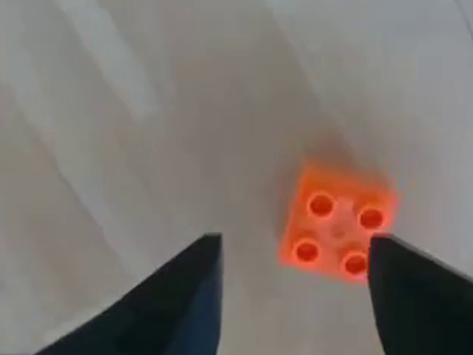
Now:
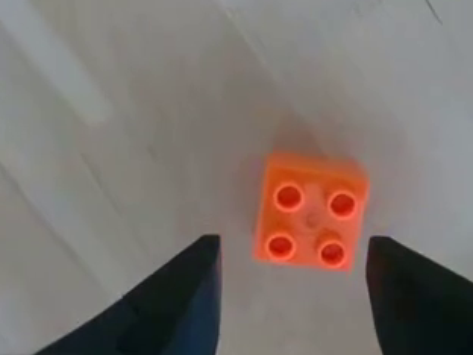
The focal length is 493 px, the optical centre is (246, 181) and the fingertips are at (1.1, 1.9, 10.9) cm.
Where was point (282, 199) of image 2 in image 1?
[314, 208]
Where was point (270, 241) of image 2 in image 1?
[297, 248]
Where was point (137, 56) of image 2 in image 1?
[187, 54]
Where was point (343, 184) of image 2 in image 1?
[373, 197]
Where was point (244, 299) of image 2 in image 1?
[263, 301]
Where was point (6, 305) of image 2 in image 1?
[33, 280]
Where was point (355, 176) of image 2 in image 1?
[384, 190]
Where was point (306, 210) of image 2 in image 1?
[336, 220]
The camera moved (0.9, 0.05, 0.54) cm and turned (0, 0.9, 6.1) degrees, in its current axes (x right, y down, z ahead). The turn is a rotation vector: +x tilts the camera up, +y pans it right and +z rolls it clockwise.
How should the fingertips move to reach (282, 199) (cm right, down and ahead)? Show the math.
In image 1: (314, 208)
Lens distortion: small
Corrected for the turn = (314, 208) rotated by (0, -0.9, -6.1) degrees = (309, 201)
Shift in x = 309 - 282 = 27 px
Pixels from centre = 309 - 246 = 63 px
Depth = (focal length × move right - pixels from centre × move ahead) / shift = (493 × 0.9 - 63 × 0.54) / 27 = (443.7 - 34.02) / 27 = 409.68 / 27 = 15.2 cm
Right of the camera = (x - centre x) × depth / focal length = (282 - 246) × 15.2 / 493 = 1.1 cm
Down from the camera = (y - centre y) × depth / focal length = (199 - 181) × 15.2 / 493 = 0.6 cm
Offset = (right, down, depth) - fingertips = (1.1, 0.6, 15.2) - (1.1, 1.9, 10.9) = (0.0, -1.3, 4.3) cm
Is that point where the fingertips would close? no
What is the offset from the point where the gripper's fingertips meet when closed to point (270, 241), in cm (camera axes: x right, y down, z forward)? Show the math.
In image 1: (297, 248)
Lens distortion: small
Corrected for the turn = (297, 248) rotated by (0, -0.9, -6.1) degrees = (296, 243)
Shift in x = 296 - 270 = 26 px
Pixels from centre = 296 - 246 = 50 px
Depth = (focal length × move right - pixels from centre × move ahead) / shift = (493 × 0.9 - 50 × 0.54) / 26 = (443.7 - 27) / 26 = 416.7 / 26 = 16.0 cm
Right of the camera = (x - centre x) × depth / focal length = (270 - 246) × 16.0 / 493 = 0.8 cm
Down from the camera = (y - centre y) × depth / focal length = (241 - 181) × 16.0 / 493 = 1.9 cm
Offset = (right, down, depth) - fingertips = (0.8, 1.9, 16.0) - (1.1, 1.9, 10.9) = (-0.3, 0.0, 5.1) cm
Is that point where the fingertips would close? no
